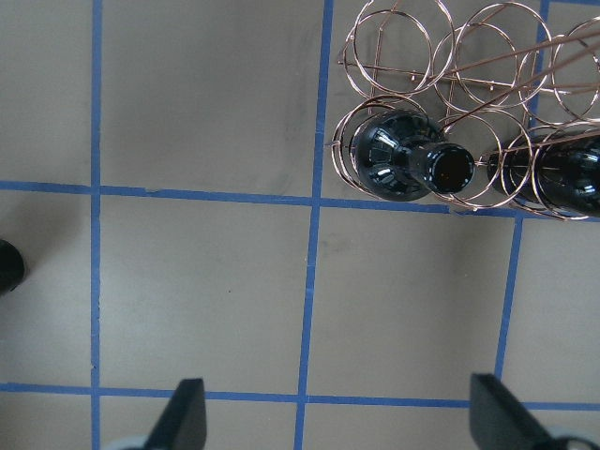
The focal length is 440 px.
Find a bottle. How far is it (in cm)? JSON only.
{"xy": [405, 158], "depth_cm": 29.7}
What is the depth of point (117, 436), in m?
0.52
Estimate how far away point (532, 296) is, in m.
0.52
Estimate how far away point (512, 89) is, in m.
0.48
